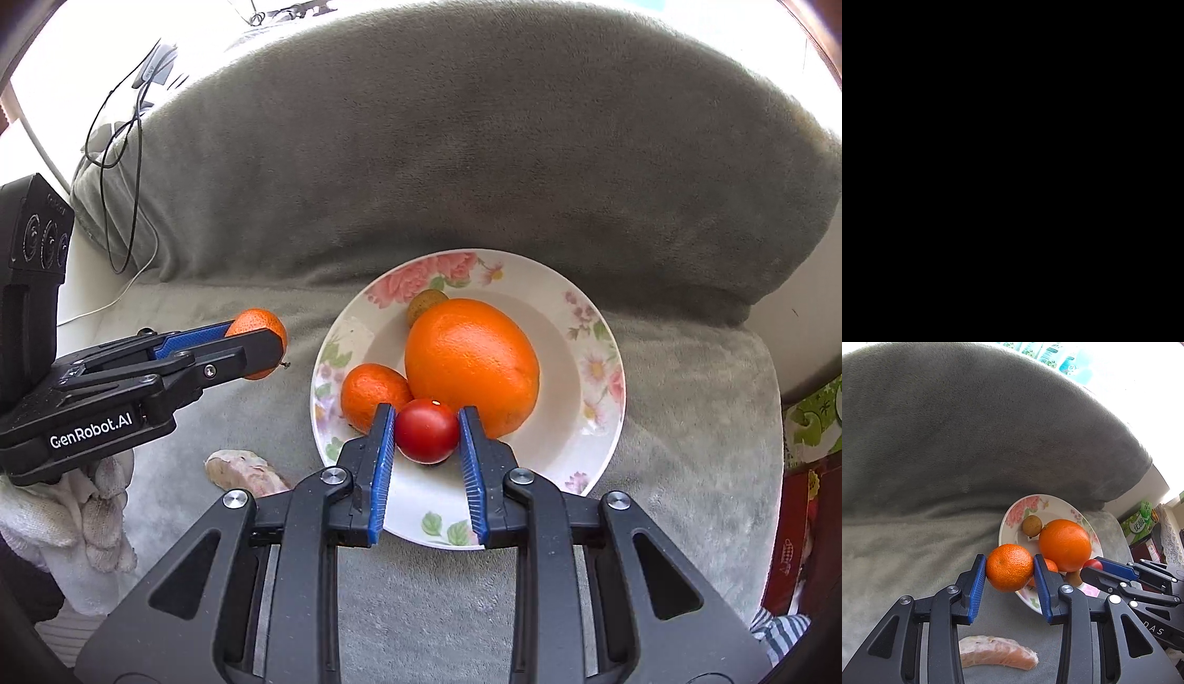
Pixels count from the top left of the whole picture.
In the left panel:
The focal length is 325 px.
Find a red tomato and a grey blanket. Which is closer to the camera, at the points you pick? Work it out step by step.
Red tomato: at (427, 438), depth ~ 10.9 cm
Grey blanket: at (473, 159), depth ~ 15.8 cm
Depths: 10.9 < 15.8
Closer: red tomato
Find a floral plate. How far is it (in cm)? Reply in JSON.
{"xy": [590, 321], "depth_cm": 17.4}
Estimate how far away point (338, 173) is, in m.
0.186
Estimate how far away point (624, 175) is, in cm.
13.5
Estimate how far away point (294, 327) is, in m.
0.240
